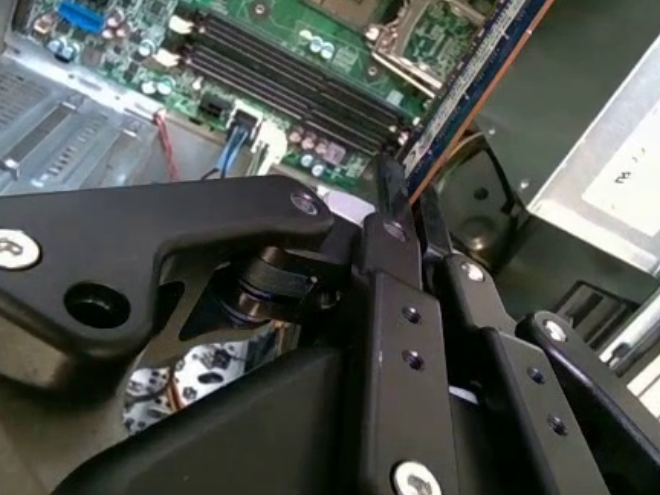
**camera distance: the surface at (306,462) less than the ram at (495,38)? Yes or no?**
yes

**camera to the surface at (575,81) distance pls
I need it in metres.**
0.255 m

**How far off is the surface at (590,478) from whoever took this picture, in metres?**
0.075 m

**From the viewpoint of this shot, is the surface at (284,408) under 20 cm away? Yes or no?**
yes

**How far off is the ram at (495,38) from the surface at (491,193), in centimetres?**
29.9 cm

